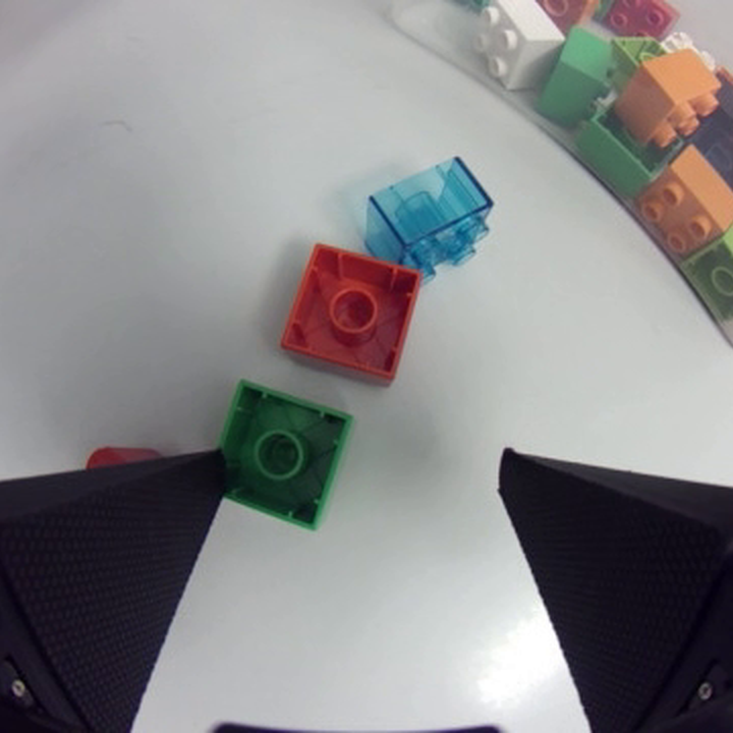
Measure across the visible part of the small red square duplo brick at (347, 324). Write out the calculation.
True size ~ 3.2 cm
Endpoints: (336, 362), (368, 257)
Size in pixels = sqrt((368 - 336)**2 + (362 - 257)**2) = 110 px
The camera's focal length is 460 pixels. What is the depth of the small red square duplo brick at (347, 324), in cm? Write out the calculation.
Depth = focal length * true size / size in pixels = 460 * 3.2 / 110 = 13.4 cm
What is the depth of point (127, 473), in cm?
6.6
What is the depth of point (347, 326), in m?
0.135
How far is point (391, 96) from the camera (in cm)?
17.0
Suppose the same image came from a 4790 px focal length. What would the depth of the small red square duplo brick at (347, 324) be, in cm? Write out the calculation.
Depth = focal length * true size / size in pixels = 4790 * 3.2 / 110 = 139.3 cm
